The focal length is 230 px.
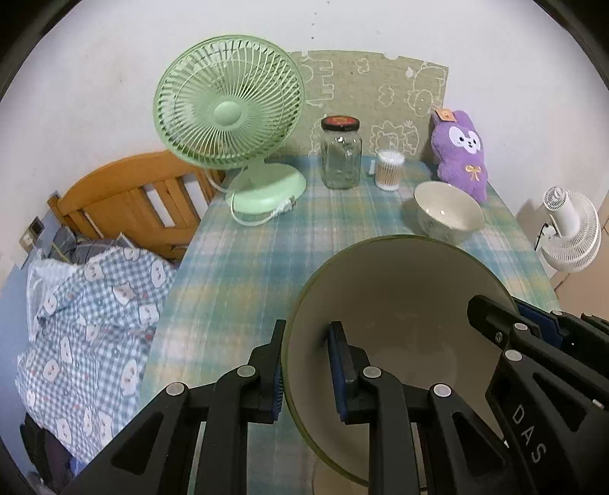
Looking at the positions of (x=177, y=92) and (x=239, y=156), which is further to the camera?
(x=239, y=156)

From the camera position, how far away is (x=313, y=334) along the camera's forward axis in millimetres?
108

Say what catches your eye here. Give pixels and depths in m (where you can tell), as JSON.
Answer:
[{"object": "green desk fan", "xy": [228, 110], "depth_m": 0.235}, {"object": "bed", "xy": [95, 305]}, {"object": "white fan", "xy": [571, 229]}, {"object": "purple plush", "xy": [461, 152], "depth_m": 0.367}, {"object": "plaid tablecloth", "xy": [247, 274], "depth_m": 0.339}, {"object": "glass jar", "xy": [341, 156]}]

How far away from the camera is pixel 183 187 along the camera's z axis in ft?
1.923

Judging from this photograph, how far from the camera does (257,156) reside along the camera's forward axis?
13.05 inches

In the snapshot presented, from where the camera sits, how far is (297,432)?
0.664ft

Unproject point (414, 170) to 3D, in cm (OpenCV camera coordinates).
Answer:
(26.0, -22.8, 49.1)

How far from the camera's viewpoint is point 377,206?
1.365 feet

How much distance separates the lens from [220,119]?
0.794ft

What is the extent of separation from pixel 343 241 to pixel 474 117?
19.21 inches

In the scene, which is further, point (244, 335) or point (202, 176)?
point (202, 176)

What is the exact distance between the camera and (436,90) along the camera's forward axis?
1.169ft

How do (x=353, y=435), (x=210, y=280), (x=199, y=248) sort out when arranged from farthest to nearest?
(x=199, y=248) → (x=210, y=280) → (x=353, y=435)

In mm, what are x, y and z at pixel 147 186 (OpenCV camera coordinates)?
(-495, -244, 574)

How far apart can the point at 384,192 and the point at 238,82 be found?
0.343m

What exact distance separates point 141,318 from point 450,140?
2.905 ft

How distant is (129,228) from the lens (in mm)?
693

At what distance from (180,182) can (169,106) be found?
39.0 cm
